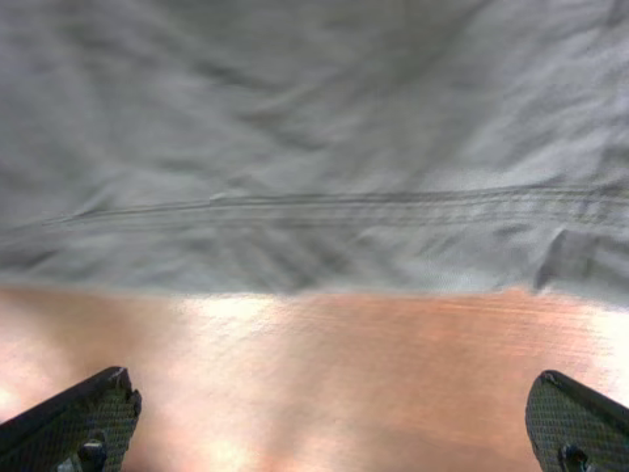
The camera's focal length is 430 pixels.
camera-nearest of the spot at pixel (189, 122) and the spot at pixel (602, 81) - The spot at pixel (602, 81)
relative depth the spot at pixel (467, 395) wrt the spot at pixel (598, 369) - 0.032 meters
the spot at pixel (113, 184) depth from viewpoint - 0.224 meters
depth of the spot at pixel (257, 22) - 0.154 meters
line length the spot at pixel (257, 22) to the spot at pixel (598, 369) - 0.184 meters
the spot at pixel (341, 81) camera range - 0.151 meters
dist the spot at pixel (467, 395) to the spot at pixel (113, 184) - 0.203 meters
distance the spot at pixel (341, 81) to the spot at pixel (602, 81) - 0.082 meters
